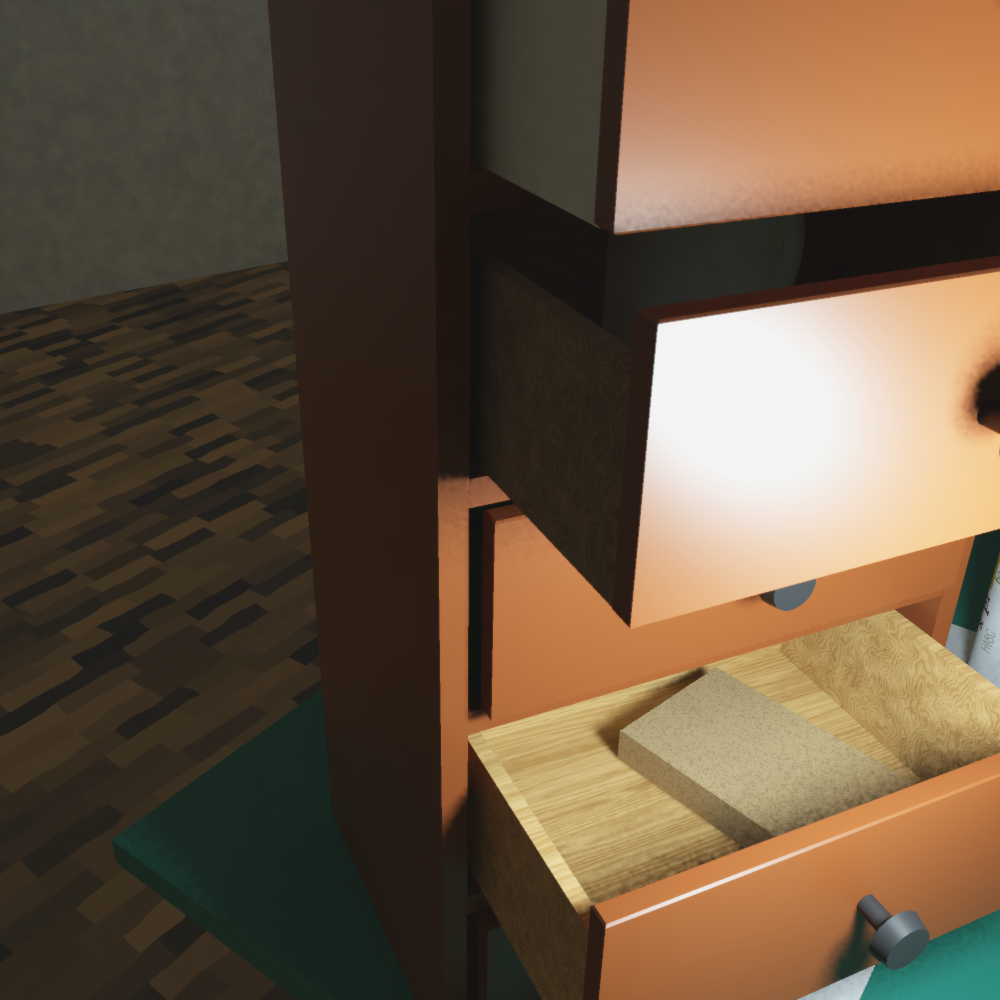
[request] what is distance of the point at <89, 316> to the camera
[1] 379.0 centimeters
[2] 109.1 centimeters
[3] 250.2 centimeters
[4] 165.2 centimeters
[reply] [1]
[request] Is the point at <38, 83> nearer the camera than the box located at <749, 761> is?
[1] Yes
[2] No
[reply] [2]
[request] Is the point at <70, 490> further away from the camera than the point at <655, 646>?
[1] No
[2] Yes
[reply] [2]
[request] What distance is the point at <602, 829> from the camera at?
[1] 61.2 centimeters
[2] 28.9 centimeters
[reply] [1]
